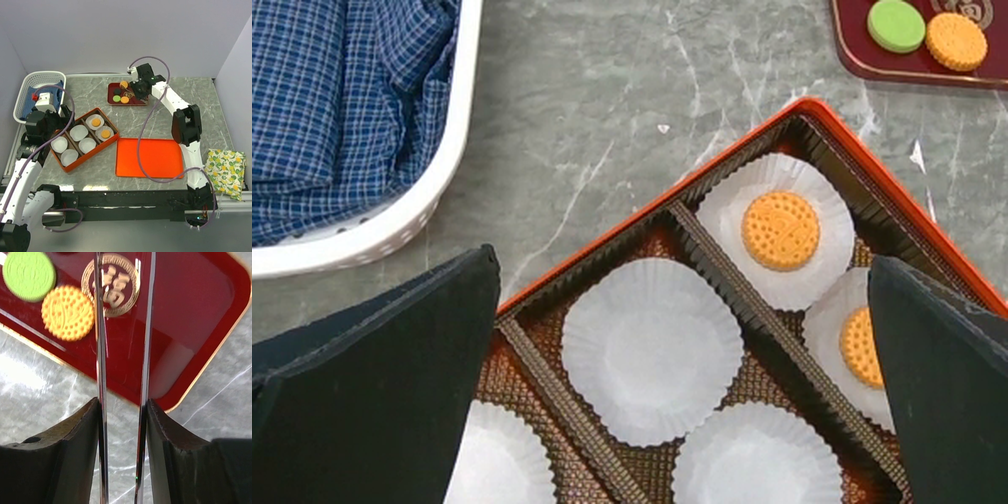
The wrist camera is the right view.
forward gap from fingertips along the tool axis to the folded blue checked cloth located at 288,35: 19.8 centimeters
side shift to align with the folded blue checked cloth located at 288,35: 21.7 centimeters to the left
